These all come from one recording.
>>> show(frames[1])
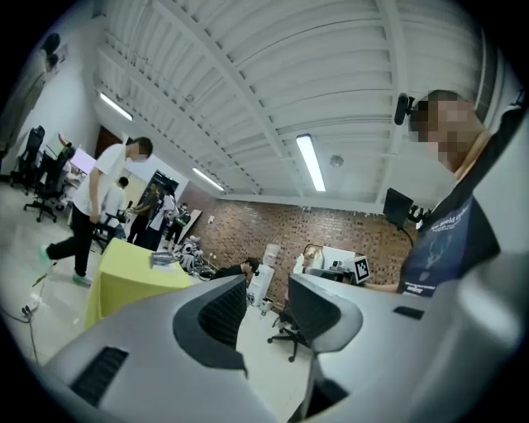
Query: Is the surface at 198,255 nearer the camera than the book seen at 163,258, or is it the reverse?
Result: book seen at 163,258
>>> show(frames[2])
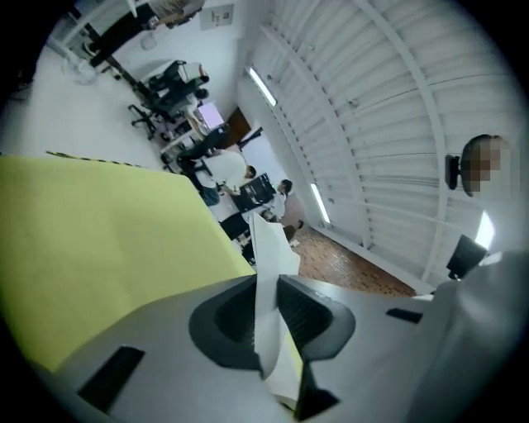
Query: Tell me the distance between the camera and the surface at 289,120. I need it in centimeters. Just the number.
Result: 296
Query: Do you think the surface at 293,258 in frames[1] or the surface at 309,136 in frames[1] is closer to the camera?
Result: surface at 309,136 in frames[1]
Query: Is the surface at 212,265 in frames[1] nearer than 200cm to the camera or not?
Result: no
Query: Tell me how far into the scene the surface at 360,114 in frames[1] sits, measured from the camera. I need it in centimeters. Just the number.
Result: 111
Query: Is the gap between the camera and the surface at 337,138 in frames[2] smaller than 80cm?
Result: no
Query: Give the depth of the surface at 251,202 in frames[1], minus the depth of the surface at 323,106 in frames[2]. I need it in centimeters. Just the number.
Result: 238
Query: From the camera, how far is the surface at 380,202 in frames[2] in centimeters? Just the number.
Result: 190
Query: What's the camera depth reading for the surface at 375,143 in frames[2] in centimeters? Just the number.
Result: 142
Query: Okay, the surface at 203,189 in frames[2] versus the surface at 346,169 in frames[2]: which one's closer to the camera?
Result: surface at 203,189 in frames[2]
